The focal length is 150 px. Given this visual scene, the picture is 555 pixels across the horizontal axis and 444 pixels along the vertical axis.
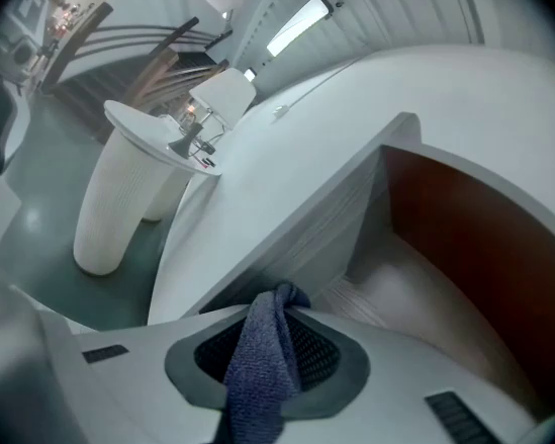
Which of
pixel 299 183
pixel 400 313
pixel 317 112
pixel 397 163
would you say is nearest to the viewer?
pixel 397 163

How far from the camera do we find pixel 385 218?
15.4 centimetres

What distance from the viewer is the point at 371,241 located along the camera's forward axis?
0.167 m

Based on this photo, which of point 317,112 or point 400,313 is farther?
point 317,112

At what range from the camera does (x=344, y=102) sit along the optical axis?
0.526 metres

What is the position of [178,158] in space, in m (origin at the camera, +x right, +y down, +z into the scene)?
(-0.357, -0.236, 0.481)

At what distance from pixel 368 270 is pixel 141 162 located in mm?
708

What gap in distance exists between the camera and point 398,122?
0.316ft

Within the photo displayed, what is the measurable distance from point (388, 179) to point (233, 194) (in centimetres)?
62.2

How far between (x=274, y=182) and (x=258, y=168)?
0.208 m

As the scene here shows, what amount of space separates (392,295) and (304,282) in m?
0.106

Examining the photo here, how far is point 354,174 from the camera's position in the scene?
0.102 metres

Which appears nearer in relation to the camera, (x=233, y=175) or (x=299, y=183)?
(x=299, y=183)

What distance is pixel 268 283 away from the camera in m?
0.131

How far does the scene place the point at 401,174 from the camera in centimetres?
9.8

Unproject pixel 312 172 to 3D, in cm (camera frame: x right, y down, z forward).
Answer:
(9.0, -12.7, 38.2)

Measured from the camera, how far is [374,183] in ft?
0.375
